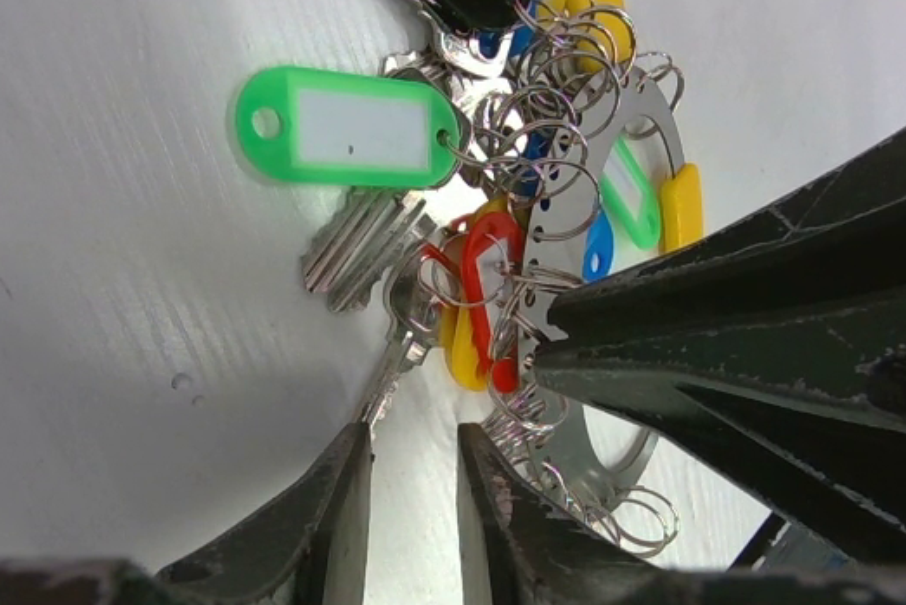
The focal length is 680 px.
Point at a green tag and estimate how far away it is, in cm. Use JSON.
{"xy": [312, 125], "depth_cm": 13.2}
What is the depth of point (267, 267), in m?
0.135
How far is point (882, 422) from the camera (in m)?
0.080
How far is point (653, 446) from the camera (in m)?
0.231
